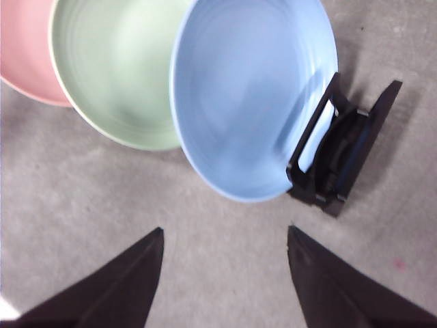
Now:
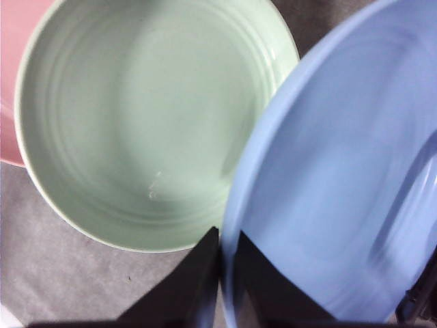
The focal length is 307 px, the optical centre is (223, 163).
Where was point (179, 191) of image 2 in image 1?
[148, 113]
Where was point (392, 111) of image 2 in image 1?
[282, 44]
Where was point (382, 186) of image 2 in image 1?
[282, 100]
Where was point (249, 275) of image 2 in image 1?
on the gripper
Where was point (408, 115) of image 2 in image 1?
[293, 52]
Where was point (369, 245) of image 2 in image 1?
[276, 145]
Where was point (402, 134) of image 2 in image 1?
[291, 65]
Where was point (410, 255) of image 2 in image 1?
[304, 158]
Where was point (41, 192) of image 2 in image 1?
[57, 69]
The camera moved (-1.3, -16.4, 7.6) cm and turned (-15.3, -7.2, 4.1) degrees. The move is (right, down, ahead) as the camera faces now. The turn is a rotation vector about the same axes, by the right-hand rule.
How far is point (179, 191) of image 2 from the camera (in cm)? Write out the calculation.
Same point in image 1: (148, 113)
Lens distortion: small
Without the rotation = (148, 113) rotated by (15.3, 7.2, -4.1) degrees = (177, 30)
Parallax in y = 30 - 191 = -161 px
Pixels from centre = 30 - 163 = -133 px
Depth = (focal length * move down - pixels from centre * move ahead) / parallax = (307 * (-16.4) - (-133) * 7.6) / (-161) = (-5034.8 - (-1010.8)) / (-161) = -4024 / (-161) = 25.0 cm
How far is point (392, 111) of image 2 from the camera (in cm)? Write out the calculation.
Same point in image 1: (282, 44)
Lens distortion: small
Without the rotation = (282, 44) rotated by (15.3, 7.2, -4.1) degrees = (323, -77)
Parallax in y = -77 - 111 = -188 px
Pixels from centre = -77 - 163 = -240 px
Depth = (focal length * move down - pixels from centre * move ahead) / parallax = (307 * (-16.4) - (-240) * 7.6) / (-188) = (-5034.8 - (-1824)) / (-188) = -3210.8 / (-188) = 17.1 cm
